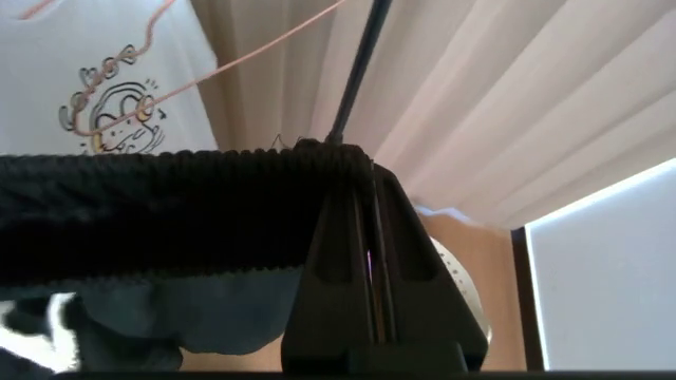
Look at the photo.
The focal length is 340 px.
**Question:** Which one is closer up, the point at (578, 184) or the point at (245, 70)?
**Answer:** the point at (245, 70)

**Question:** So which is further, the point at (432, 225) or the point at (599, 357)?
**Answer:** the point at (432, 225)

**Question:** What's farther from the viewpoint: the point at (594, 364) or the point at (645, 90)?
**Answer:** the point at (594, 364)

**Question:** Can you tell how far the point at (162, 41) is from the camera (centimetres)?
**Answer:** roughly 60.7 centimeters

**Question:** How long would a straight line from the point at (594, 364) to the point at (645, 90) be (centimetres)?
**Answer:** roughly 86.2 centimeters

**Question:** how far the point at (432, 225) from the point at (162, 41)
In centimetres, please.
**Answer:** roughly 127.7 centimeters

